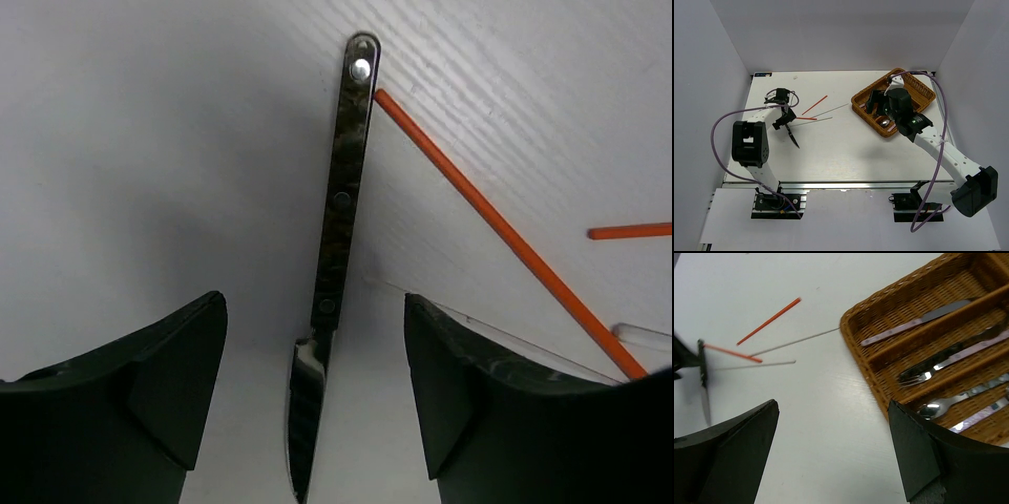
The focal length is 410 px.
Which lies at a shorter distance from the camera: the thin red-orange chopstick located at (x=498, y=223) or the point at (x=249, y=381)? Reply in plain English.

Going with the thin red-orange chopstick located at (x=498, y=223).

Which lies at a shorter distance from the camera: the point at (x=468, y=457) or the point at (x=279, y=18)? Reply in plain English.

Going with the point at (x=468, y=457).

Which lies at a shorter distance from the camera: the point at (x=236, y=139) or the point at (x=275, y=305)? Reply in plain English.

Going with the point at (x=236, y=139).

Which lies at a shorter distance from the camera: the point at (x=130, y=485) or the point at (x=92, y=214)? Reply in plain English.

Going with the point at (x=130, y=485).

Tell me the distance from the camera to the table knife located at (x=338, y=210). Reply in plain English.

It's roughly 0.162 meters from the lens.

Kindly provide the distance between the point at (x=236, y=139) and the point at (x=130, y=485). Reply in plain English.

It's about 0.120 meters.

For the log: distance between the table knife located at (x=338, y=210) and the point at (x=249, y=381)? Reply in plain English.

Just about 0.099 meters.

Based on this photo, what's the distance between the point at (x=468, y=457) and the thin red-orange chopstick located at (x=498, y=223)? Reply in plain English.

Close to 0.111 meters.

